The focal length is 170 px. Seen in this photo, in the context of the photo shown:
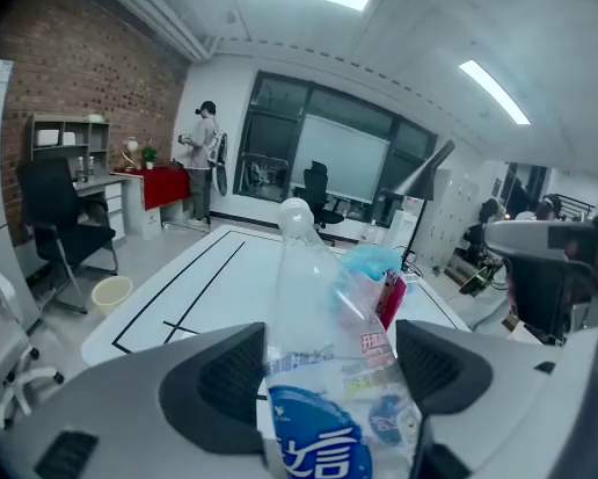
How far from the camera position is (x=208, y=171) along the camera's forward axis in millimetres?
2222

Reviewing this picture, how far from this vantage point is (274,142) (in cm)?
275.9

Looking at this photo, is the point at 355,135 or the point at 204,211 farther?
the point at 355,135

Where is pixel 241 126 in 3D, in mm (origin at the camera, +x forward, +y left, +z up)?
(2537, 963, 1788)

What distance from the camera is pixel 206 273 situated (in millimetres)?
383

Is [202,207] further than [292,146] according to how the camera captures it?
No

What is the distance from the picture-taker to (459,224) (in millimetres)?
2479

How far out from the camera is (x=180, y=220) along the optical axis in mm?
2431

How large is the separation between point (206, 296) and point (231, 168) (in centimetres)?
287.5

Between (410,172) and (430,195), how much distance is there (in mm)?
3231

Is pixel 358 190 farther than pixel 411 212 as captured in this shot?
Yes

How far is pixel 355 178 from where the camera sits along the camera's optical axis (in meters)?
2.969

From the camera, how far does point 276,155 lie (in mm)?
2843

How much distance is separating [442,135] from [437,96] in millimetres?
867

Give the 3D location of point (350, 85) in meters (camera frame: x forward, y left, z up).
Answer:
(2.175, -0.729, 2.459)

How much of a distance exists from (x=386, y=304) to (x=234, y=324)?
10.58 inches

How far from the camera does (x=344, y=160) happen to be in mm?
2865
